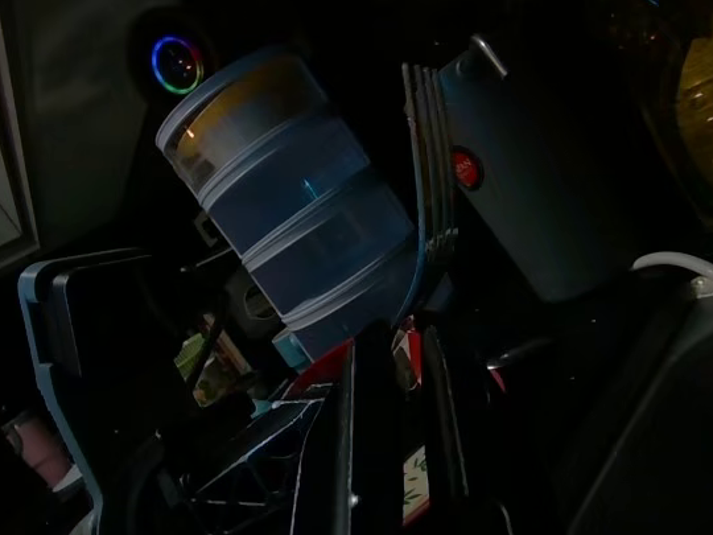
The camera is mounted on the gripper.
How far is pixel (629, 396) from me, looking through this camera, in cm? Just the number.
35.6

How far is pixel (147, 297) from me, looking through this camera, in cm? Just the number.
20.2

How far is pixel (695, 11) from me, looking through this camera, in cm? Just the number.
35.4

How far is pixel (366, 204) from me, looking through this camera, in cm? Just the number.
66.0

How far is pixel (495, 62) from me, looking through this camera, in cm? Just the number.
33.5

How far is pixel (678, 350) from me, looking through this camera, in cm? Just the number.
37.9

